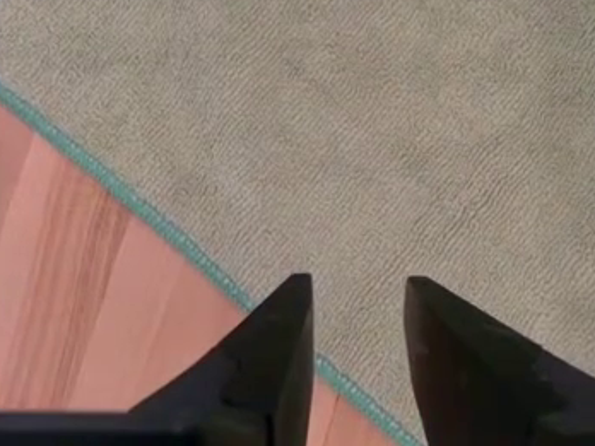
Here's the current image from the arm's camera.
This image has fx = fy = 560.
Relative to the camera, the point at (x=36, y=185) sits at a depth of 0.217 metres.
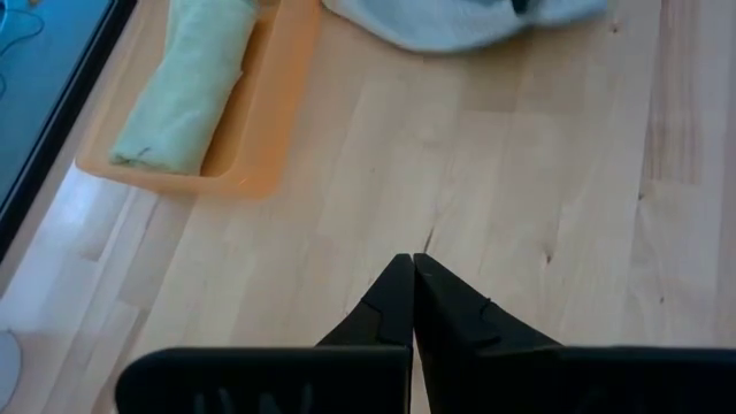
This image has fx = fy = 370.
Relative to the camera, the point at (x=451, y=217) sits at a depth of 0.294 metres.
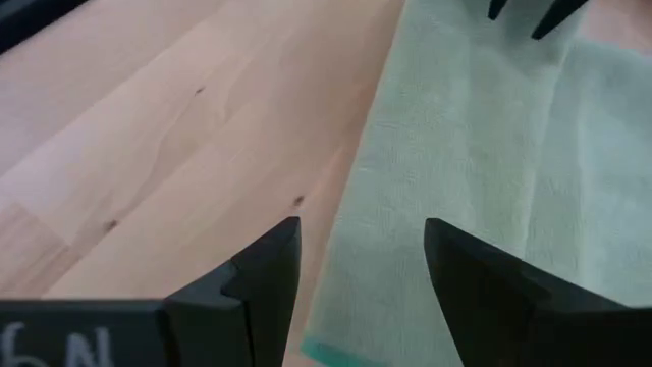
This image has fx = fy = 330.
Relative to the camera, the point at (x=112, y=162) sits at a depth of 0.142 metres.
